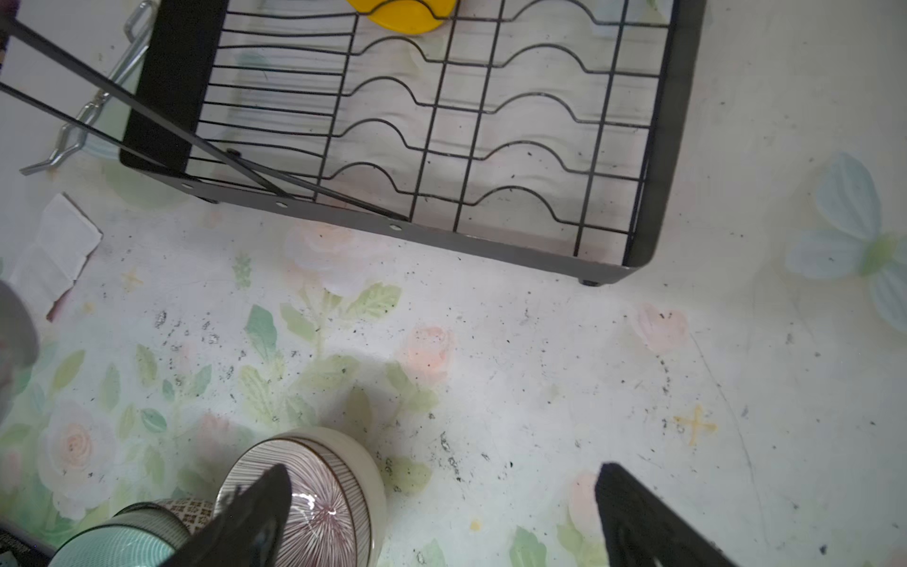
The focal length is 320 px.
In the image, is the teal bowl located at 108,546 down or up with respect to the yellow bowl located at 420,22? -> down
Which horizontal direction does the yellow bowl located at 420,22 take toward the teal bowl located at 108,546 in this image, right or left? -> left
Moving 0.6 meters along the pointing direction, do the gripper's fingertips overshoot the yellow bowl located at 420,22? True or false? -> true
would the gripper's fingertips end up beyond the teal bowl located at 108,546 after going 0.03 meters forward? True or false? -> false
